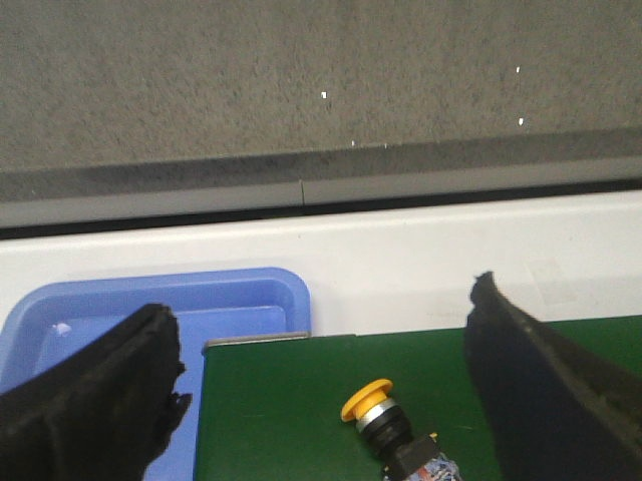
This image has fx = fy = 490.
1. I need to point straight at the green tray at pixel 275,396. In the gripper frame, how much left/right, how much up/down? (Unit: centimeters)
left: 2.8 cm / down: 15.5 cm
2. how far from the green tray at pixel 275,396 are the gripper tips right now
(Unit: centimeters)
23.4 cm
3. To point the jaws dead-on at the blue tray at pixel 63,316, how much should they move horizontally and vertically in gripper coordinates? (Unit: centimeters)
left: 22.6 cm / down: 16.4 cm
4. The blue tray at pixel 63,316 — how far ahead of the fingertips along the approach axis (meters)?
0.293 m
